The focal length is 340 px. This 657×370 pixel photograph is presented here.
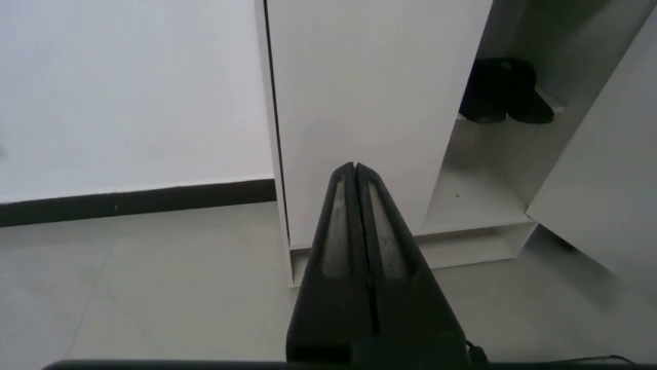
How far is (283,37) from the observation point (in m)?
0.309

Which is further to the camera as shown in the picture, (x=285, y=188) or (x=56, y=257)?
(x=56, y=257)

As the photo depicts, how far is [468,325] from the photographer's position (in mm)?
608

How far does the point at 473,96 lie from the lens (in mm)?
516

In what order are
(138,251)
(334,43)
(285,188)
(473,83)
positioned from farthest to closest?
1. (138,251)
2. (473,83)
3. (285,188)
4. (334,43)

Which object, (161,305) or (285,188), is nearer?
(285,188)

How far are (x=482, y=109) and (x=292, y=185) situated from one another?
303 millimetres

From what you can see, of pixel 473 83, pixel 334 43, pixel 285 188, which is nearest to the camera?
pixel 334 43

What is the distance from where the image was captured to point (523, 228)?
0.659 meters

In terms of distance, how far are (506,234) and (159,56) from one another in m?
0.742

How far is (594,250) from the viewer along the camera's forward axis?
54.6 centimetres

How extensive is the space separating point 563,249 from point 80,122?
1005 millimetres

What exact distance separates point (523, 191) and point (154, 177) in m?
0.748

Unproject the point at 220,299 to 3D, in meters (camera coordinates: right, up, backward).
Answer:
(-0.200, -0.205, -0.628)

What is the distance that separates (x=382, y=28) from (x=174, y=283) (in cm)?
58.3

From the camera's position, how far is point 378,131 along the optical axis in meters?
0.410

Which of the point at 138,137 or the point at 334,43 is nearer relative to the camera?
the point at 334,43

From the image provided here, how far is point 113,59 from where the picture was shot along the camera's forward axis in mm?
544

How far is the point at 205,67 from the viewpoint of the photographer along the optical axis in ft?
1.894

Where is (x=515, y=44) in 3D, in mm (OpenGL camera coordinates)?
(355, 273, -630)

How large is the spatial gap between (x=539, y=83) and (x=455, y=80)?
30.4cm

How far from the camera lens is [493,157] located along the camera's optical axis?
73.2 centimetres

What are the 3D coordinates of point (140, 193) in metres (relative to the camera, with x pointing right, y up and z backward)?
(-0.403, -0.009, -0.724)
